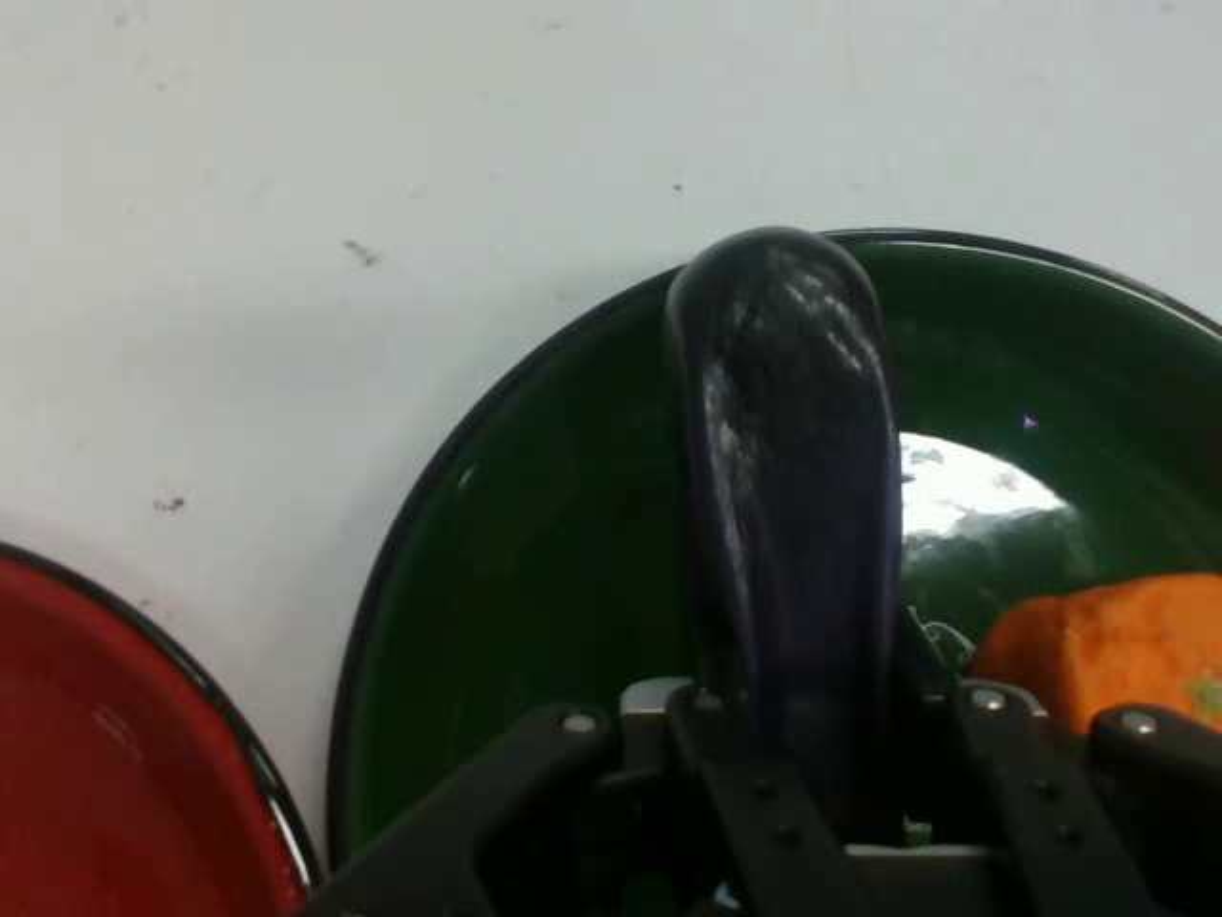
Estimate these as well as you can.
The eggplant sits 0.155 m from the camera.
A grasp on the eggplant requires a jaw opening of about 0.028 m.
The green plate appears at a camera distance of 0.252 m.
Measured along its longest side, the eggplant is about 0.079 m.
